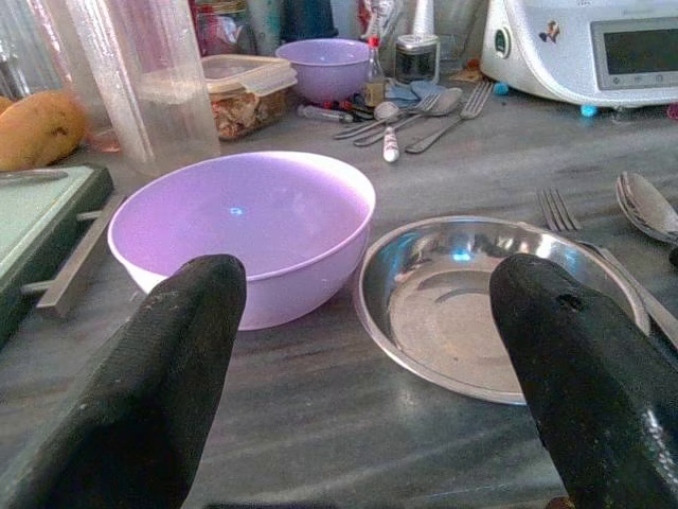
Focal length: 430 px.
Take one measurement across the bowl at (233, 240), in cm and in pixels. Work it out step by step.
Actual size: about 12.5 cm
Opposite edges: (108, 240), (367, 240)
Apparent size = 367 - 108 = 259 px
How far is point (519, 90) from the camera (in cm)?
59.2
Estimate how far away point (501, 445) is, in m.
0.177
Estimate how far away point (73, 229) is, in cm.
32.2
